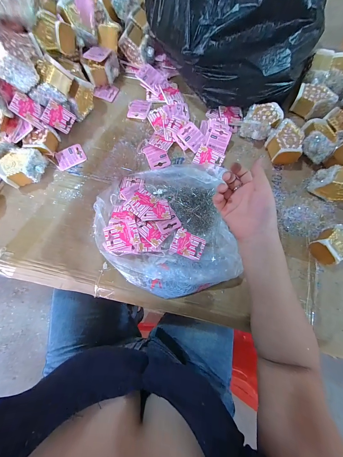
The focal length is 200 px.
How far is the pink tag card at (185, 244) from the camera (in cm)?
38.4
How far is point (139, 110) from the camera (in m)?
0.477
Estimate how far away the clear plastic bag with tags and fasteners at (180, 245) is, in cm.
39.7
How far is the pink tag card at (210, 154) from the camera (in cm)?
44.7
